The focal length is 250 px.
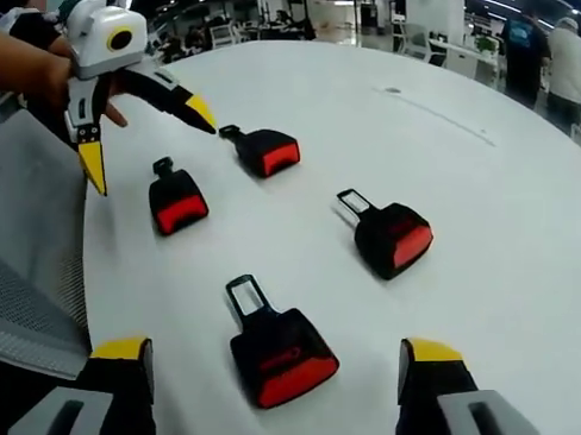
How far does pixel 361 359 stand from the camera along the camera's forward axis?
5.36 inches

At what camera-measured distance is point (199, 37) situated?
12.765 ft

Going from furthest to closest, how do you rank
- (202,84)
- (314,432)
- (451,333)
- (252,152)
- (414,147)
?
(202,84) → (414,147) → (252,152) → (451,333) → (314,432)

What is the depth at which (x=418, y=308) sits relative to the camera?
157 millimetres

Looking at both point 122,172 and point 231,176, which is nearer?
point 231,176

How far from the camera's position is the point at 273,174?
27.1cm

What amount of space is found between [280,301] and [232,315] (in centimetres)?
3.5

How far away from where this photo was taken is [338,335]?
0.491 ft

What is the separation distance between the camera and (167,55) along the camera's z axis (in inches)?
155.21

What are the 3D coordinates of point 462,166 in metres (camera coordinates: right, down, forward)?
(0.232, -0.071, 0.277)

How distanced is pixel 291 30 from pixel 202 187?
5.20m

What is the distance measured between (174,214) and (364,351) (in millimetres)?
190

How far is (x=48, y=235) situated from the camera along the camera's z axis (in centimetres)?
20.9

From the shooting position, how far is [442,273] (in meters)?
0.17

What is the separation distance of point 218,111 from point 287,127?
0.593 ft

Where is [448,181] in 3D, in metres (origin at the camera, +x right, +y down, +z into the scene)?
(0.187, -0.045, 0.255)

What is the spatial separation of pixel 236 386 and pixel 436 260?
0.18 m

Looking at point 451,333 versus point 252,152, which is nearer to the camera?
point 451,333

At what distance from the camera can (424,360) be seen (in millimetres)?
80

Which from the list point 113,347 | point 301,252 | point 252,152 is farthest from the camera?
point 252,152

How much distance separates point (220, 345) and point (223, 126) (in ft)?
1.15

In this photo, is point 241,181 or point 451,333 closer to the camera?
point 451,333

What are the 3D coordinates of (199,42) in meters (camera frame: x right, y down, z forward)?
(-1.702, -3.576, 3.925)
